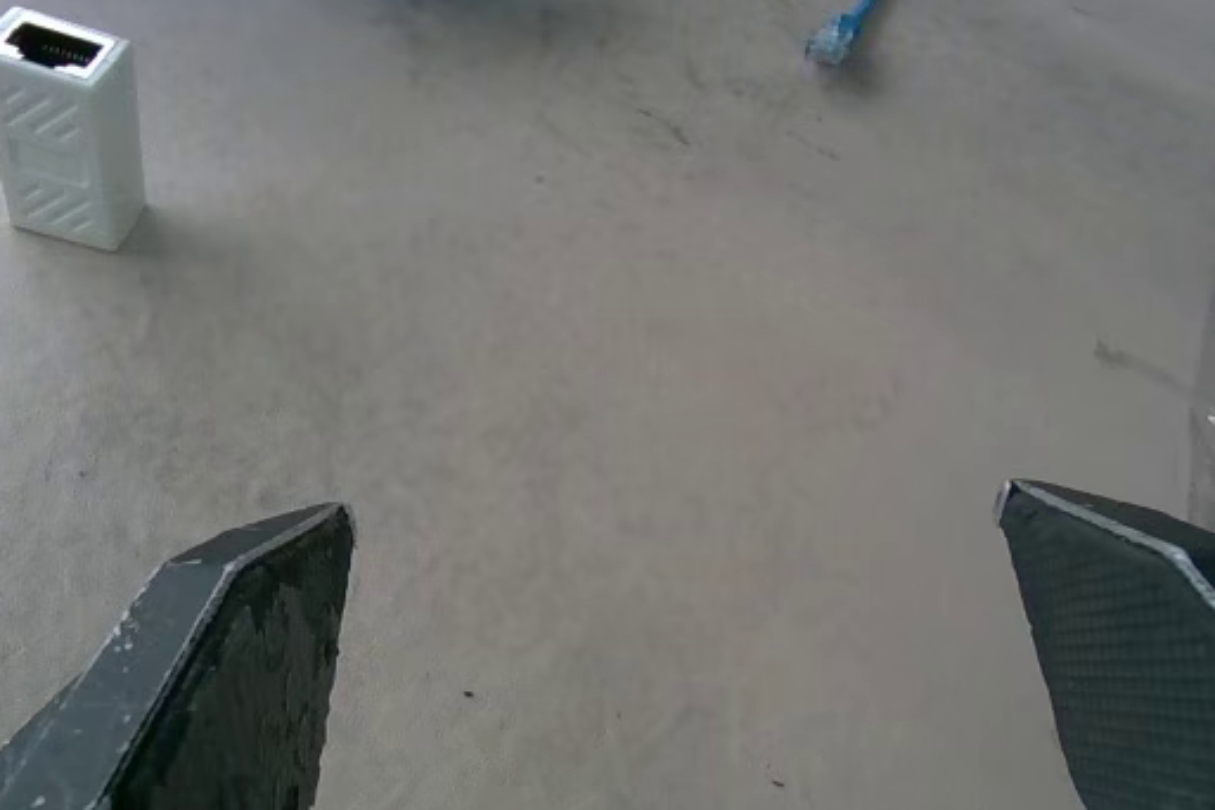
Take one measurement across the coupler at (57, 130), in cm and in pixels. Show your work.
True size ≈ 4.2 cm
Edge pixels: (49, 15), (66, 239)
Size in the image = √((66 - 49)² + (239 - 15)²) = 225 px
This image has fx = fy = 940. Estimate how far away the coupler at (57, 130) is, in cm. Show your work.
Depth = focal length × true size / size in the image = 940 × 4.2 / 225 = 17.5 cm
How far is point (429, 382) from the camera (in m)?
0.195
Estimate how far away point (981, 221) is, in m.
0.287
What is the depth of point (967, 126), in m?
0.317
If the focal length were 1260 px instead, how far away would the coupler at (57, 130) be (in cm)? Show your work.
Depth = focal length × true size / size in the image = 1260 × 4.2 / 225 = 23.5 cm
